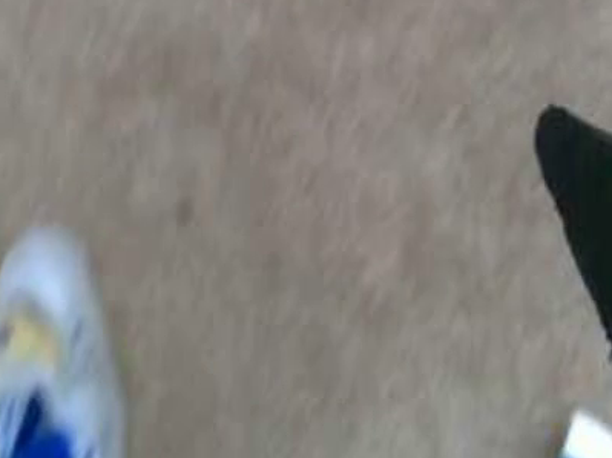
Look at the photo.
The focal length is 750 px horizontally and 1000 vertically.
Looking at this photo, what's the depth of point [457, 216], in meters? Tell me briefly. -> The range from the camera to point [457, 216] is 0.480 meters.
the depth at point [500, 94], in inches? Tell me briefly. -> From the lens, point [500, 94] is about 20.0 inches away.
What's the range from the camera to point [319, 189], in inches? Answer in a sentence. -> Seen from the camera, point [319, 189] lies at a depth of 17.8 inches.
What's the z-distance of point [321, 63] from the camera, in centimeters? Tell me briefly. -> Point [321, 63] is at a depth of 46.9 centimeters.
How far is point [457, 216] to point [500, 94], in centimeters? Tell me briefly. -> From point [457, 216] to point [500, 94] it is 7.5 centimeters.
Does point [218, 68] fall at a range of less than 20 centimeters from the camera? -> No.
